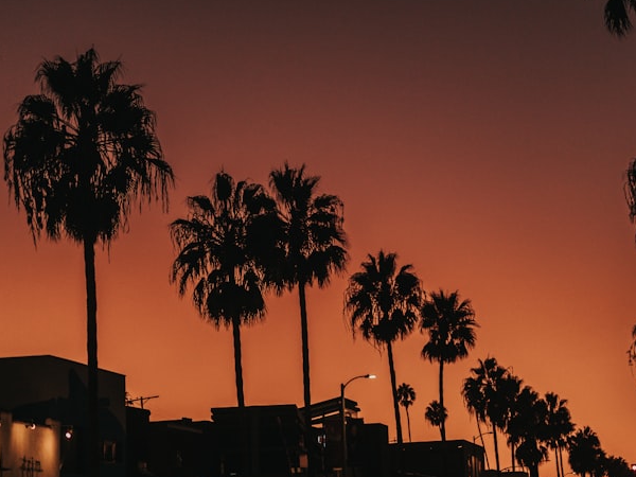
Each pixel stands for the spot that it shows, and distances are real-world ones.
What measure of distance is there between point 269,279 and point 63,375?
13.4m

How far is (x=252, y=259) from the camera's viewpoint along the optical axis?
53489mm

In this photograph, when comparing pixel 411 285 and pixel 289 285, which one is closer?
pixel 289 285

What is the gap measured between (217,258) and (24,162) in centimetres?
1693

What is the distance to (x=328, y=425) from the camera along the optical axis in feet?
222

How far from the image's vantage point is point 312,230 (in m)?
57.9

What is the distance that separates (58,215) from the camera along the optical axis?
3710cm

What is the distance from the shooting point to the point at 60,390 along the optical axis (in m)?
60.7

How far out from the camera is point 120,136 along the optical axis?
3808 centimetres

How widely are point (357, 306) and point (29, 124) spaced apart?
39.0 m

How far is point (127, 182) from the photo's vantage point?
37.9 m

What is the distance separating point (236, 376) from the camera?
2098 inches

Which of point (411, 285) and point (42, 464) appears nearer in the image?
point (42, 464)

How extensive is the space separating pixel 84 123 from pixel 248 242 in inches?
649

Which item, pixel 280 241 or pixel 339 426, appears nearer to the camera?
pixel 280 241

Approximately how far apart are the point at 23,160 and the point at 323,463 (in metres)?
37.8

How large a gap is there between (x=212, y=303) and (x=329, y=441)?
1873 cm

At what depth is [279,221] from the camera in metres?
55.3

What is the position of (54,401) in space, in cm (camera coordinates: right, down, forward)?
(-1239, 766, 6020)

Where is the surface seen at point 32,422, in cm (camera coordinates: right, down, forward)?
(-1176, 758, 5269)

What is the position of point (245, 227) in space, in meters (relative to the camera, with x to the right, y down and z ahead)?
(-3.06, -0.47, 53.99)
